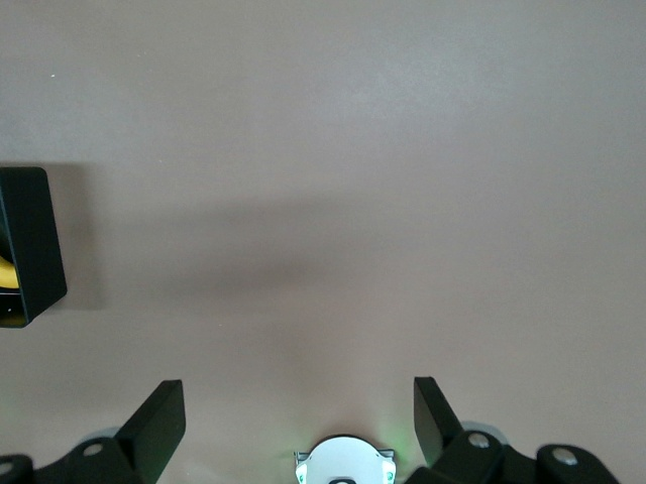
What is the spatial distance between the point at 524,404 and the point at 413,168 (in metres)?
0.47

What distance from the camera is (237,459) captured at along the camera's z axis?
0.76 meters

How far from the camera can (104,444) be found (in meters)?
0.11

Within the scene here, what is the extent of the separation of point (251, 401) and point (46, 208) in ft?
1.57

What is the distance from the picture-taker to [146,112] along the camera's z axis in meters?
0.59

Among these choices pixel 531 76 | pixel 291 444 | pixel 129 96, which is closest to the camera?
pixel 531 76

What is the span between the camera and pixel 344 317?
0.67 meters

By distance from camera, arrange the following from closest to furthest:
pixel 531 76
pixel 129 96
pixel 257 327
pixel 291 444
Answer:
pixel 531 76
pixel 129 96
pixel 257 327
pixel 291 444

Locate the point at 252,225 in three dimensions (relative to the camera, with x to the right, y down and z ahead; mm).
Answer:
(-118, -30, 633)

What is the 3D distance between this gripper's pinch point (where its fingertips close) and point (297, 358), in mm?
550

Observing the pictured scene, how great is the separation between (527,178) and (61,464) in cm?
63.5

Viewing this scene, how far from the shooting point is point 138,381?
72.4 cm

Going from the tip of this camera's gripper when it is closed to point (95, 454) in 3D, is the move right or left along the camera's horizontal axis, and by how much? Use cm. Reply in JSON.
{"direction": "left", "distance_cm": 4.9}

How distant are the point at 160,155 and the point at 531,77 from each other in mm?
564

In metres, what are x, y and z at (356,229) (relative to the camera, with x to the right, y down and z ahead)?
(0.050, -0.023, 0.625)

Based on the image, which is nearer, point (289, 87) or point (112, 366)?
point (289, 87)

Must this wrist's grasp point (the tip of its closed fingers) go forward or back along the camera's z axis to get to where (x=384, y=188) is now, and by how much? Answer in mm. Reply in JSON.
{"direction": "forward", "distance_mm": 442}

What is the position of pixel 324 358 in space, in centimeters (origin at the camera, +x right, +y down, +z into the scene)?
(-0.2, 20.3, 69.0)

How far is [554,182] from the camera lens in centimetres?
58.8

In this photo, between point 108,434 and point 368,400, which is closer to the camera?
point 368,400

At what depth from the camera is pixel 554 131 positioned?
57.0 cm

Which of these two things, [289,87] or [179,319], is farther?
[179,319]

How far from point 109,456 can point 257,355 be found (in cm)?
61.6

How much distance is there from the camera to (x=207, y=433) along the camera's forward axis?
29.44 inches

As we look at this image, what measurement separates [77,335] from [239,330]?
0.996 ft

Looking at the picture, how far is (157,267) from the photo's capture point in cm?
66.2

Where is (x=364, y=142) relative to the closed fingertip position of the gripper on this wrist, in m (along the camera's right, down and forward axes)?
(0.070, -0.212, 0.425)
